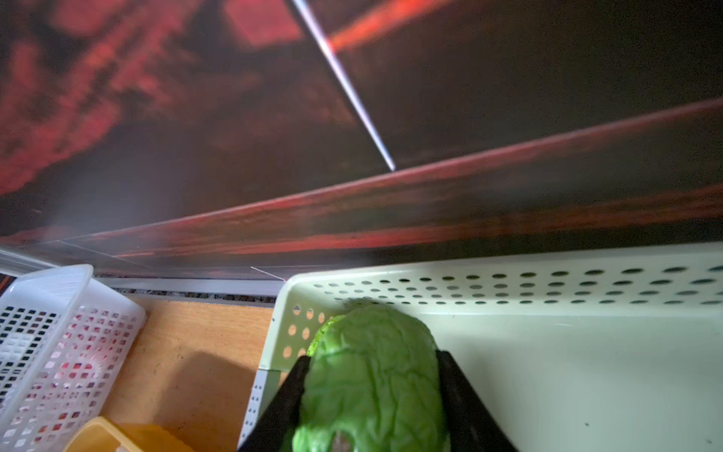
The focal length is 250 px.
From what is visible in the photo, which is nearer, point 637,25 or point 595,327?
point 637,25

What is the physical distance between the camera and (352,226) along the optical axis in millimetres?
161

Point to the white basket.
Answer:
(58, 297)

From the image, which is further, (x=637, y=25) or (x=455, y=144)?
(x=455, y=144)

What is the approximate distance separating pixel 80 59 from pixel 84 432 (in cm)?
36.9

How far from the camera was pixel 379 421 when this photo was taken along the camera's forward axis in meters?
0.068

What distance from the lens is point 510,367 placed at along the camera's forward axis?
180mm

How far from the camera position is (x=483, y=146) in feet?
0.294

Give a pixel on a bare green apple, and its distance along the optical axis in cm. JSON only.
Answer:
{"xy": [371, 376], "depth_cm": 7.4}

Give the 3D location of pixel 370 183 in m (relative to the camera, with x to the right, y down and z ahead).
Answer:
(0.002, -0.017, 0.118)

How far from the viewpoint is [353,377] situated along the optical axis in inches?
2.92

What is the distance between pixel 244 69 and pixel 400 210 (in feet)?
0.293

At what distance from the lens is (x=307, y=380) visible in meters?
0.081

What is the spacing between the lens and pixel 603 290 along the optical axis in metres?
0.144

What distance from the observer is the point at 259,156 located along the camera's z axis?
4.32 inches

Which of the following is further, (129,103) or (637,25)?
(129,103)

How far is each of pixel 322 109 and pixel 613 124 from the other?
0.296 feet

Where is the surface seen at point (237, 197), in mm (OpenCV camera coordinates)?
(-75, -14, 146)

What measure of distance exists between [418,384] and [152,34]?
0.393 feet
